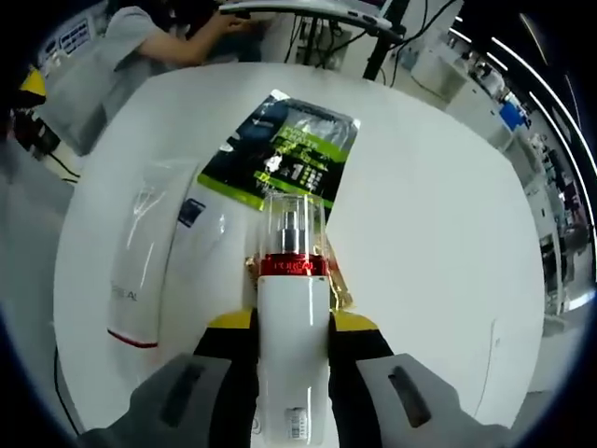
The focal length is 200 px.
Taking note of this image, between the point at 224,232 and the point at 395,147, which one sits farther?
the point at 395,147

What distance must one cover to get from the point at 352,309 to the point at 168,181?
188 millimetres

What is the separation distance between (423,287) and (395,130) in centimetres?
21.0

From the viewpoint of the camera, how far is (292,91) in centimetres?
22.9

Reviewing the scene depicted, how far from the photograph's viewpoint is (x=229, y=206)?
0.505 feet

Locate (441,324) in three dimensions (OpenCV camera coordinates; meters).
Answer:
(0.148, 0.100, 0.140)

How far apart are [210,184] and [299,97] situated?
0.169 m

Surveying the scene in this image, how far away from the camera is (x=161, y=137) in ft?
0.568

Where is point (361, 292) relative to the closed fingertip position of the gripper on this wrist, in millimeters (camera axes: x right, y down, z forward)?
(41, -2, 16)

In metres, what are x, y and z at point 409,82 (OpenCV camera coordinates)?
(1.624, -2.030, 1.915)

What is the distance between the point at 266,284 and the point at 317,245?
0.115ft

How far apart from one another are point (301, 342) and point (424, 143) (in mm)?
308

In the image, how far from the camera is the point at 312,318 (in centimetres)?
9.1

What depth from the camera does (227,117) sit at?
7.63 inches

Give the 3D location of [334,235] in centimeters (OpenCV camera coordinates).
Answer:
(3.2, 0.9, 15.8)

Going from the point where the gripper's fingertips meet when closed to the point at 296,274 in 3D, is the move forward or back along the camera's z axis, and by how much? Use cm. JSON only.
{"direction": "back", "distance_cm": 3.0}

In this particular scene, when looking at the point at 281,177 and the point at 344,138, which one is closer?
the point at 281,177

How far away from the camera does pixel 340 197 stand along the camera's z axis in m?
0.173

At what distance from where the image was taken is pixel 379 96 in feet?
0.872

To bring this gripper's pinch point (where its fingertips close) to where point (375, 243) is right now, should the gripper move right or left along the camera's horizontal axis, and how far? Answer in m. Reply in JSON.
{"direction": "right", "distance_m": 0.059}

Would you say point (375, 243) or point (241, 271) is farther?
point (375, 243)

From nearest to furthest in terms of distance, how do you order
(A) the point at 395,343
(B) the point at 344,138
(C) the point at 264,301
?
1. (C) the point at 264,301
2. (A) the point at 395,343
3. (B) the point at 344,138

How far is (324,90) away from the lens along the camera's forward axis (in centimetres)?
24.2

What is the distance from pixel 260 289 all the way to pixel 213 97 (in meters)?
0.248

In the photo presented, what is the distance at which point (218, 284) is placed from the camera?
13.2 cm

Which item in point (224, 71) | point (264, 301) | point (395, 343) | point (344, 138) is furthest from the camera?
point (224, 71)

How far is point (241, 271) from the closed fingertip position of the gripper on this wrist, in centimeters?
5.6
